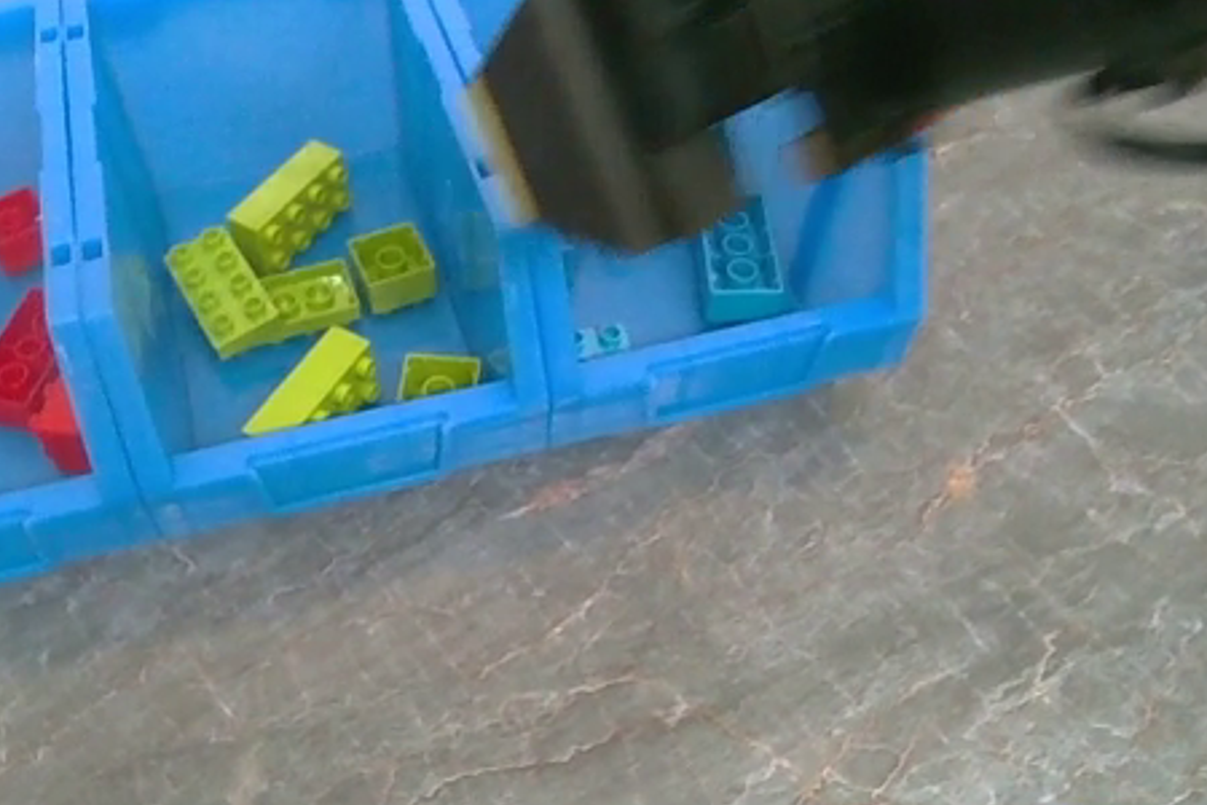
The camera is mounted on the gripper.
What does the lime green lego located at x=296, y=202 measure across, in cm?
3.3 cm.
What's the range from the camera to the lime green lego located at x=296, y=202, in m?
0.491 m.
